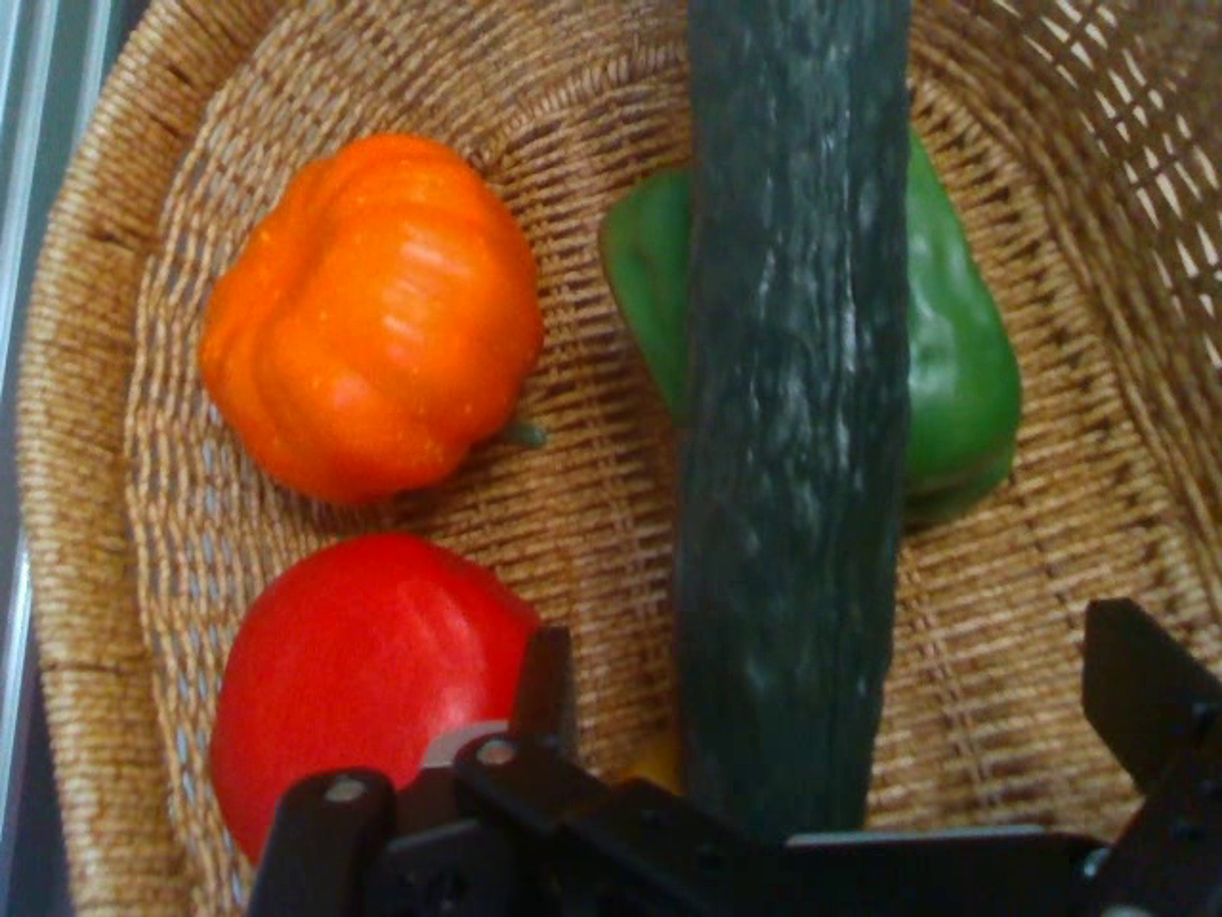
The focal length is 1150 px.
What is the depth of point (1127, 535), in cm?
23.5
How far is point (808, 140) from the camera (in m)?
0.170
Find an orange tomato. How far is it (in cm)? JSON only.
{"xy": [363, 316], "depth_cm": 22.3}
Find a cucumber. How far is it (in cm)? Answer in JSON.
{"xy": [791, 438], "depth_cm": 16.9}
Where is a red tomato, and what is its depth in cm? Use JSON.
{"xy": [354, 669], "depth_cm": 21.2}
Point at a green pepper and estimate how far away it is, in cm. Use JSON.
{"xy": [965, 363], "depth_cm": 20.1}
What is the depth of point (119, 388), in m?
0.256
